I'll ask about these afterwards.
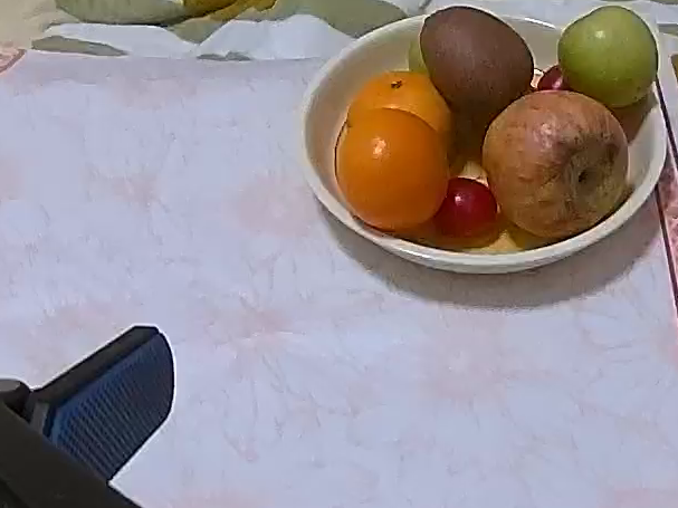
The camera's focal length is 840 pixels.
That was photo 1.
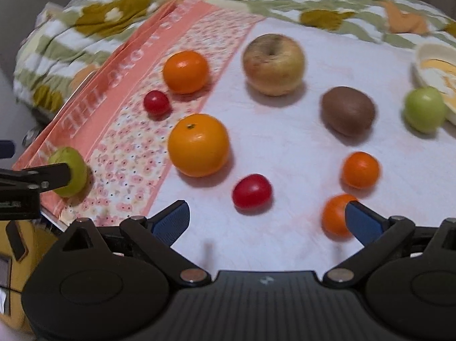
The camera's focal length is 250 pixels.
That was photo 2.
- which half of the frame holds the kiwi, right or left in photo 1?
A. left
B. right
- B
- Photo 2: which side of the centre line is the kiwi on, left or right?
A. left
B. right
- B
